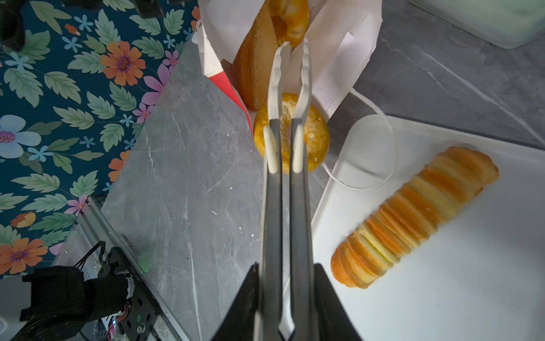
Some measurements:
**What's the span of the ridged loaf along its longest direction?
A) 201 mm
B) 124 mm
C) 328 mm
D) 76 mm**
A) 201 mm

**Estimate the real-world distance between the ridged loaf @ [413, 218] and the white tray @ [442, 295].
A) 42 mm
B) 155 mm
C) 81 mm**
C) 81 mm

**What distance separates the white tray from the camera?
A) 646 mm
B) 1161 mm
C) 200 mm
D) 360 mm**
C) 200 mm

